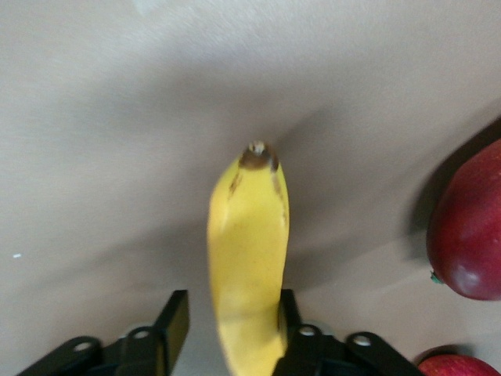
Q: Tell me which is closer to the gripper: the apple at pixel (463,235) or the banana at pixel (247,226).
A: The banana.
